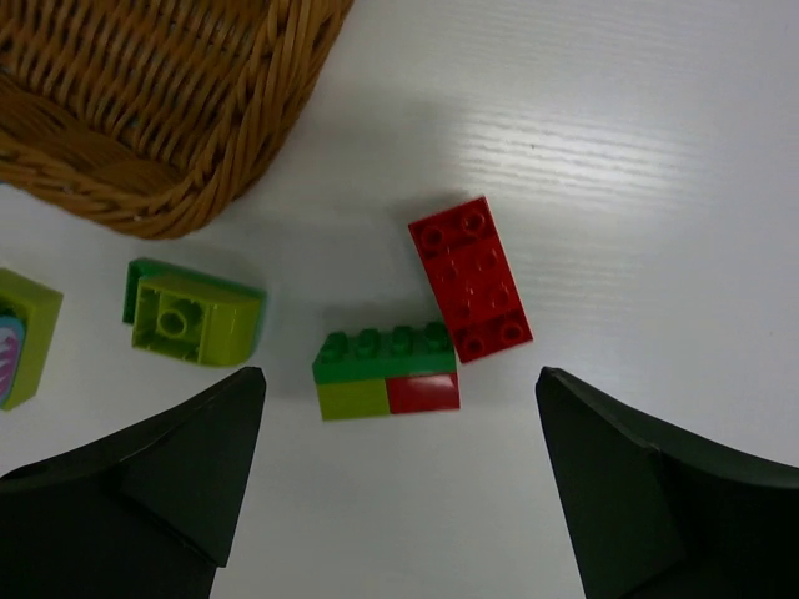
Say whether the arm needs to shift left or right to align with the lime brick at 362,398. left
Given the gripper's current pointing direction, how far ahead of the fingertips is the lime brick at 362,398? 3.1 centimetres
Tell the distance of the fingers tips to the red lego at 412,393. 7.1 centimetres
